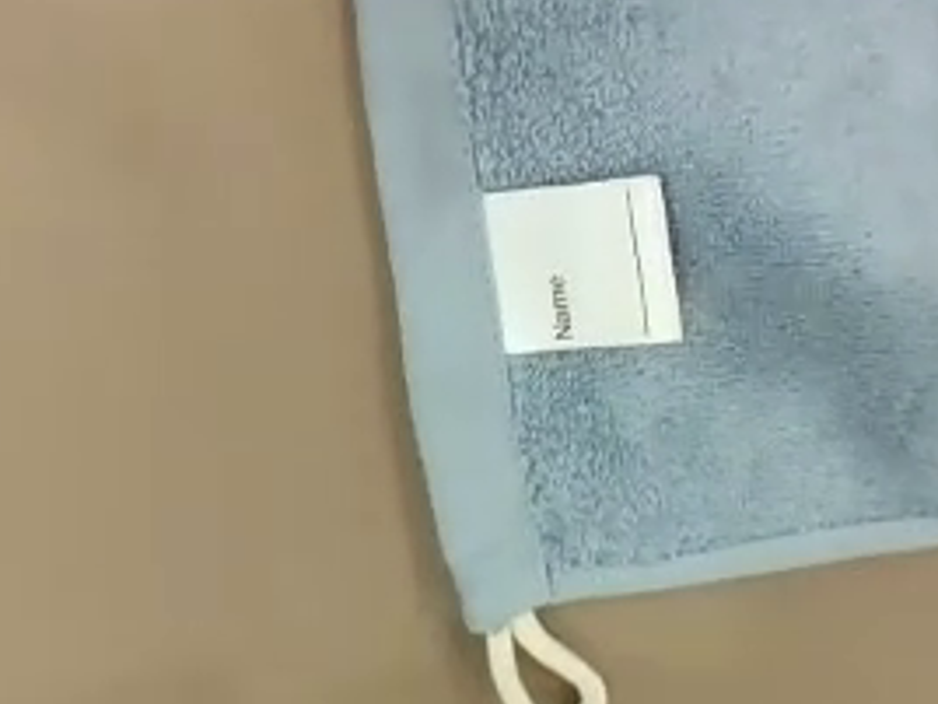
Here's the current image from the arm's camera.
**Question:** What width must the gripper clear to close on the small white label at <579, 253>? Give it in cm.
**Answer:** About 3.3cm

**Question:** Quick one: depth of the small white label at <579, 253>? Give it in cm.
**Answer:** About 23.7cm

